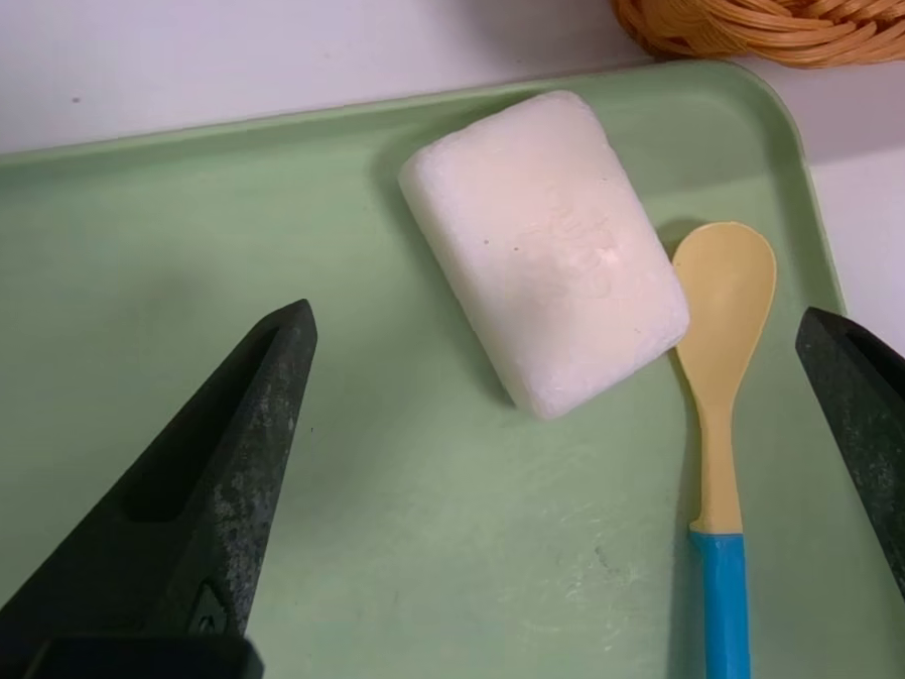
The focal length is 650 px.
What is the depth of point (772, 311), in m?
0.238
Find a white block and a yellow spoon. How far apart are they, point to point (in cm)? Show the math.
White block: at (516, 189), depth ≈ 18.4 cm
Yellow spoon: at (727, 269), depth ≈ 22.1 cm
Offset in the image plane ≈ 7.5 cm
Depth offset = 22.1 − 18.4 = 3.7 cm
Straight-line distance = √(offset in the image plane² + depth offset²) = √(7.5² + 3.7²) = 8.4 cm
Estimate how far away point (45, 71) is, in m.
0.180
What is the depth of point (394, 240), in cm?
20.0
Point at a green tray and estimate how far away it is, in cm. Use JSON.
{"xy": [480, 564], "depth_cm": 20.1}
